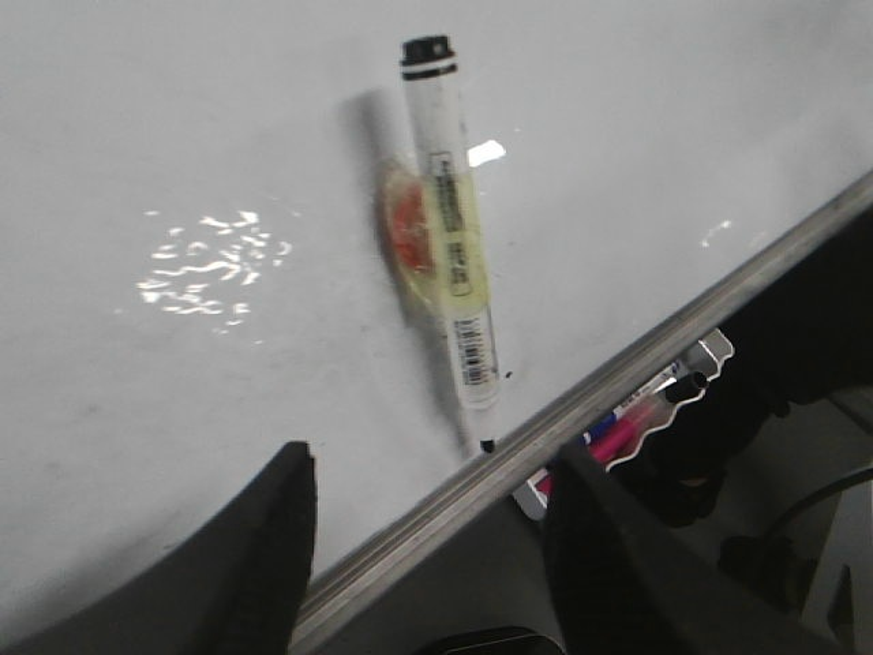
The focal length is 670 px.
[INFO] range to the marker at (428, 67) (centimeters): 18.4
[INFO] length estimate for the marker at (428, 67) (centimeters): 13.6
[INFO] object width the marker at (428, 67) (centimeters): 1.5
